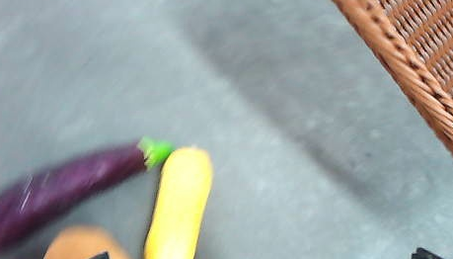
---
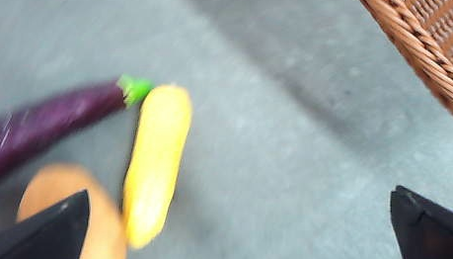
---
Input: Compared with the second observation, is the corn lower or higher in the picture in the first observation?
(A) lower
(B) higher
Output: (A)
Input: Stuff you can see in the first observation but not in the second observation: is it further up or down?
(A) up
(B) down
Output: (A)
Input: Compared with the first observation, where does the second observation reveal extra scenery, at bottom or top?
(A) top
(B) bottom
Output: (B)
